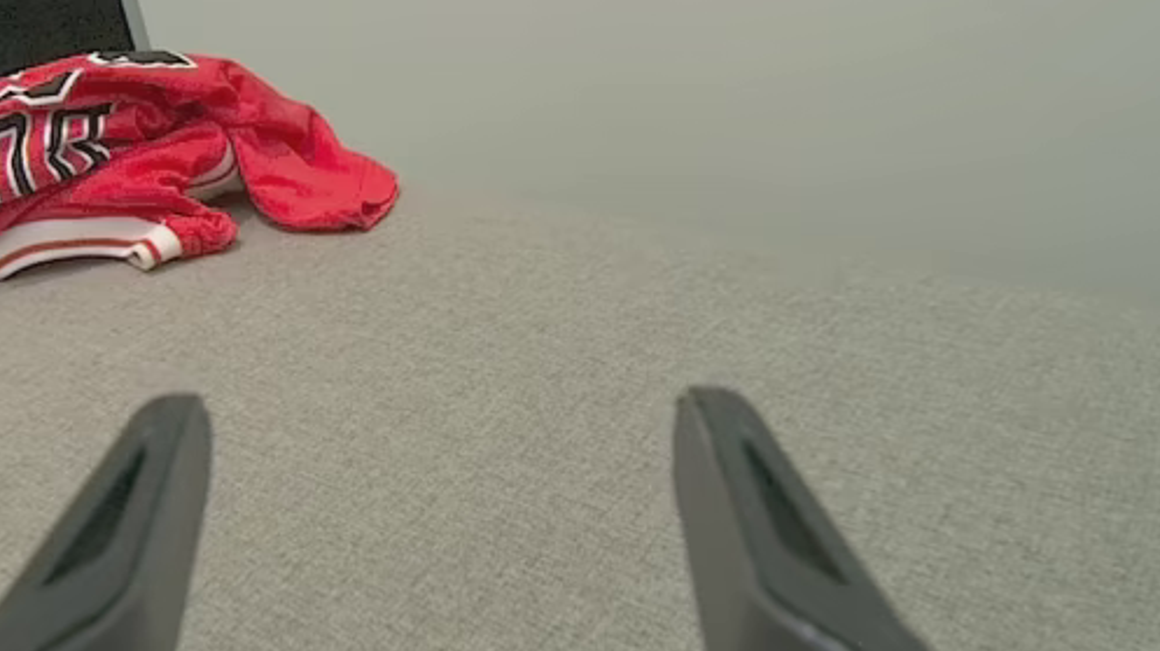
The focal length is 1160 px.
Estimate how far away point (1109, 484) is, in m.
0.277
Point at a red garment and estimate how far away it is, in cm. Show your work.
Pixel: (59, 169)
Edges: (116, 53), (130, 260)
Span in the image = √((130 - 116)² + (260 - 53)²) = 207 px
Physical span ≈ 8.5 cm
Depth = focal length · physical span / span in the image = 1160 · 8.5 / 207 = 47.6 cm
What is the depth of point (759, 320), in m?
0.376
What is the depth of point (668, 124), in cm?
74.2
